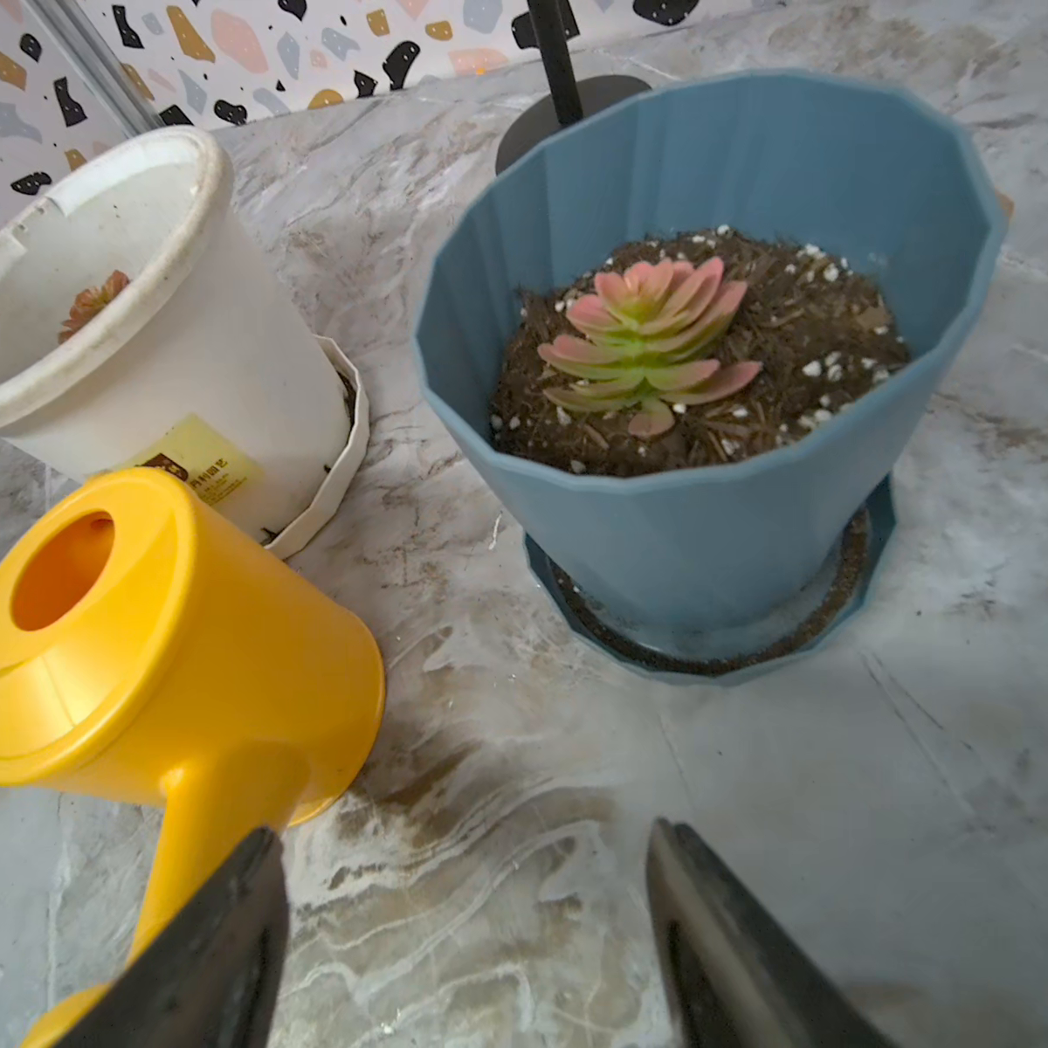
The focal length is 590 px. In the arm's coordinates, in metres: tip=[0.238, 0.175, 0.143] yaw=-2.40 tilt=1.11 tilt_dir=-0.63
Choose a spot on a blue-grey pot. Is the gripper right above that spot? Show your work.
Blue-grey pot: at (825, 162)
Where the gripper would land: (619, 908)
Error right in the picture ≈ 0.102 m
Error up in the picture ≈ 0.166 m
Picture right, in the arm's axes = (cos(yaw), sin(yaw)) = (cos(-2.40), sin(-2.40)) = (-0.737, -0.675)
Picture up, in the arm's axes = (-sin(yaw), cos(yaw)) = (0.675, -0.737)
Move = error right × picture right + error up × picture up = 0.102 × (-0.737, -0.675) + 0.166 × (0.675, -0.737) = (0.037, -0.191) m
Target = tip + move = (0.238, 0.175) + (0.037, -0.191) = (0.275, -0.016) m
Distance to move = √(0.037² + (-0.191)²) = 0.195 m
Lined up (within 0.02 m)? 0.195 ≥ 0.02, so no
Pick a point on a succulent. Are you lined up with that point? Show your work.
Succulent: at (656, 314)
Where the gripper would land: (619, 908)
Error right in the picture ≈ 0.048 m
Error up in the picture ≈ 0.135 m
Picture right, in the arm's axes = (cos(yaw), sin(yaw)) = (cos(-2.40), sin(-2.40)) = (-0.737, -0.675)
Picture up, in the arm's axes = (-sin(yaw), cos(yaw)) = (0.675, -0.737)
Move = error right × picture right + error up × picture up = 0.048 × (-0.737, -0.675) + 0.135 × (0.675, -0.737) = (0.056, -0.132) m
Target = tip + move = (0.238, 0.175) + (0.056, -0.132) = (0.294, 0.043) m
Distance to move = √(0.056² + (-0.132)²) = 0.143 m
Lined up (within 0.02 m)? 0.143 ≥ 0.02, so no
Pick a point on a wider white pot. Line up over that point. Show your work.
Wider white pot: at (196, 383)
Where the gripper would land: (619, 908)
Error right in the picture ≈ -0.134 m
Error up in the picture ≈ 0.172 m
Picture right, in the arm's axes = (cos(yaw), sin(yaw)) = (cos(-2.40), sin(-2.40)) = (-0.737, -0.675)
Picture up, in the arm's axes = (-sin(yaw), cos(yaw)) = (0.675, -0.737)
Move = error right × picture right + error up × picture up = -0.134 × (-0.737, -0.675) + 0.172 × (0.675, -0.737) = (0.215, -0.036) m
Target = tip + move = (0.238, 0.175) + (0.215, -0.036) = (0.453, 0.139) m
Distance to move = √(0.215² + (-0.036)²) = 0.218 m
Lined up to begin with (within 0.02 m)? 0.218 ≥ 0.02, so no
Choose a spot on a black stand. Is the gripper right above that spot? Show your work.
Black stand: at (575, 96)
Where the gripper would land: (619, 908)
Error right in the picture ≈ 0.036 m, after correcting for the viewing angle (in raw pixels, the point is left of the landing spot)
Error up in the picture ≈ 0.402 m
Picture right, in the arm's axes = (cos(yaw), sin(yaw)) = (cos(-2.40), sin(-2.40)) = (-0.737, -0.675)
Picture up, in the arm's axes = (-sin(yaw), cos(yaw)) = (0.675, -0.737)
Move = error right × picture right + error up × picture up = 0.036 × (-0.737, -0.675) + 0.402 × (0.675, -0.737) = (0.245, -0.321) m
Target = tip + move = (0.238, 0.175) + (0.245, -0.321) = (0.483, -0.146) m
Distance to move = √(0.245² + (-0.321)²) = 0.404 m
Lined up (within 0.02 m)? 0.404 ≥ 0.02, so no
